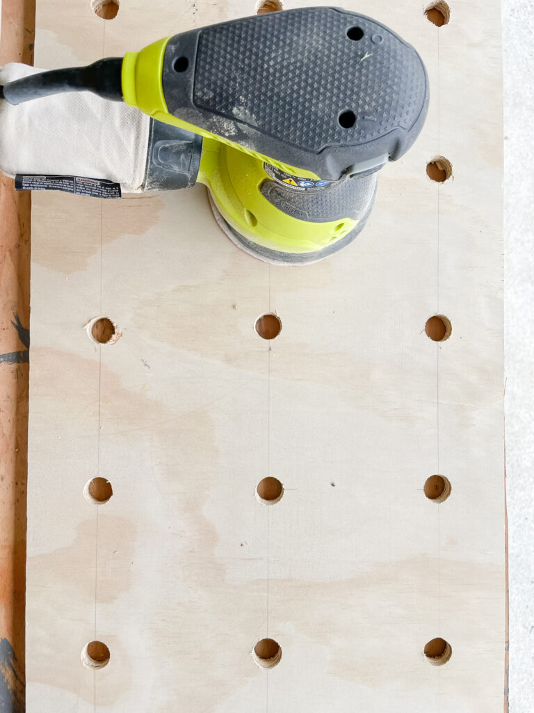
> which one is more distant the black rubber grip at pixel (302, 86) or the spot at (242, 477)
The spot at (242, 477).
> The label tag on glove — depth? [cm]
57.2 cm.
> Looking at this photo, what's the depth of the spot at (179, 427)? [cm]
63.3 cm.
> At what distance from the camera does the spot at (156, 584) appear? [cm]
62.6 cm.
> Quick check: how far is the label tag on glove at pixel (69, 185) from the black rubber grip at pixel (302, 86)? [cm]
19.5 cm.
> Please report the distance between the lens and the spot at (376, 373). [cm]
64.1 cm.
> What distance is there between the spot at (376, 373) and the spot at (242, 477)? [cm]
13.1 cm.
